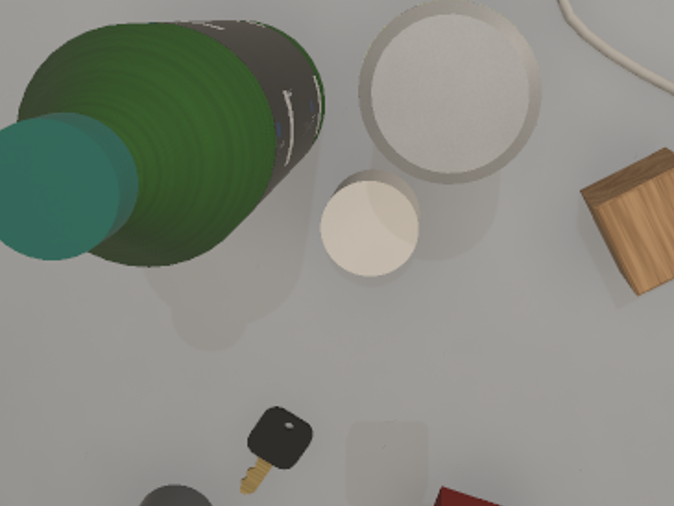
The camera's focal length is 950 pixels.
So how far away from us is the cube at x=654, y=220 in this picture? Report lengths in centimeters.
Looks like 36.2 centimetres.
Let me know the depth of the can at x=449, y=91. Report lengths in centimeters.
Estimated at 26.7 centimetres.
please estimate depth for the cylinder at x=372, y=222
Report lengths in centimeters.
38.6 centimetres, roughly.
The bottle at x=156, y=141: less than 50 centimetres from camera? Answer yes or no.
yes
